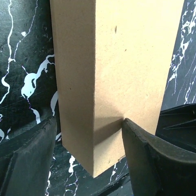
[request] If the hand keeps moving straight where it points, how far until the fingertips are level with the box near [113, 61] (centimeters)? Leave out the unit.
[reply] 0.8
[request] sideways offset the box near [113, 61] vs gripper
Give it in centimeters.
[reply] 1.6 to the right
